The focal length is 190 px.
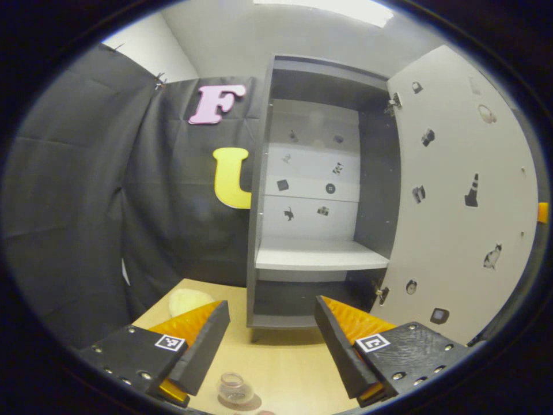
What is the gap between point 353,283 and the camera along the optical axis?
0.576 m

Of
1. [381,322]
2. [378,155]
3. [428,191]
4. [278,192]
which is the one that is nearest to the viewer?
[381,322]

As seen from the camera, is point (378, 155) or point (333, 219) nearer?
point (378, 155)

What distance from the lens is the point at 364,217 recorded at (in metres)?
0.610

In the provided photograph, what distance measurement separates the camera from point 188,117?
801mm

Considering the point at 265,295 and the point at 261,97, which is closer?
the point at 265,295

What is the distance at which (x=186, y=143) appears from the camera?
79.0 centimetres

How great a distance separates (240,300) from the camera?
2.285 ft

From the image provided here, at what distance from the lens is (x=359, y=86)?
41.4cm

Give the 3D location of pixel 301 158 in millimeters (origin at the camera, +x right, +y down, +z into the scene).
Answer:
(93, -204, 653)

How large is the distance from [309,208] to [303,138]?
30.4 cm

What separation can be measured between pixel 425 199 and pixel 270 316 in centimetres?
51.5

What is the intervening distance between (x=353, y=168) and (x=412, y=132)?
0.342 m

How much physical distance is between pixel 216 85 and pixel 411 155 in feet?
3.526

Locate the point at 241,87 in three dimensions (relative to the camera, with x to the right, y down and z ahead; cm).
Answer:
(-19.6, -79.0, 83.7)

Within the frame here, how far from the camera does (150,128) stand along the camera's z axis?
74.9 centimetres

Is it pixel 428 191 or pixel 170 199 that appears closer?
pixel 428 191

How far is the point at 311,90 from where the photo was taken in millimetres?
522

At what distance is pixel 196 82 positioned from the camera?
796 millimetres

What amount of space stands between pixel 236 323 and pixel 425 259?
2.065ft

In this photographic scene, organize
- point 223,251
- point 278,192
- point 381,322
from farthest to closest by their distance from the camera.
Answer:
point 223,251, point 278,192, point 381,322

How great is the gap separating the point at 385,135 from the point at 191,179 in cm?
80.8

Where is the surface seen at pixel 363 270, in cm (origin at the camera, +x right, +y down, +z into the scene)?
(28.8, 23.5, 52.7)
